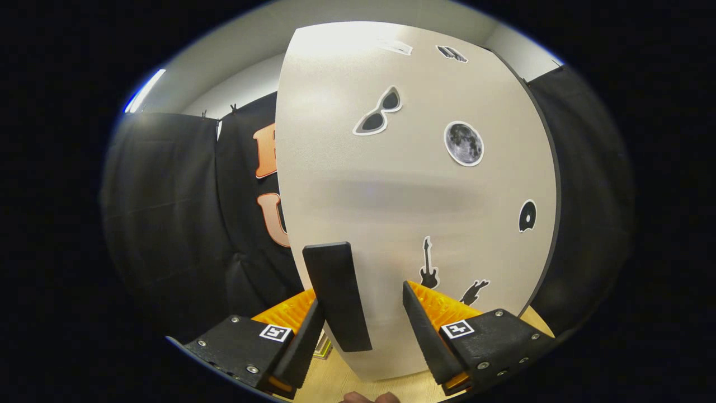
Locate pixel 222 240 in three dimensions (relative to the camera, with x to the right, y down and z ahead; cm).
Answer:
(-73.0, 18.8, 73.3)

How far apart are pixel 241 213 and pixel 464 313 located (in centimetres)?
97.0

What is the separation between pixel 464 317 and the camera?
0.076 metres

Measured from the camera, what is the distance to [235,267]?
2.466ft

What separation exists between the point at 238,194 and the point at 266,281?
541 mm

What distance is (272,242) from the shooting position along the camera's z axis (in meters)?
0.783

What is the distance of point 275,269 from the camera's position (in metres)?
0.807

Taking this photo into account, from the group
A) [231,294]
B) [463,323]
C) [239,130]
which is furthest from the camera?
[239,130]

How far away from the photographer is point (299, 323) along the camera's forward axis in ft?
0.267

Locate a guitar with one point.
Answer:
(428, 266)

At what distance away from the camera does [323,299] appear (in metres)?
0.115

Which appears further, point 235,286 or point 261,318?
point 235,286

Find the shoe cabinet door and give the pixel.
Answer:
(414,184)

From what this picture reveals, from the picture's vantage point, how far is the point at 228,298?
2.114ft

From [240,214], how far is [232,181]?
207 mm

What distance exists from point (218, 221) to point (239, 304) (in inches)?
20.75

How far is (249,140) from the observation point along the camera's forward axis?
0.758m

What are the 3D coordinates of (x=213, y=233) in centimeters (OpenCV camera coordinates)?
(-76.4, 14.5, 69.7)

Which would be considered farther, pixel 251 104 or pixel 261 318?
pixel 251 104

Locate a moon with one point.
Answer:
(464, 143)
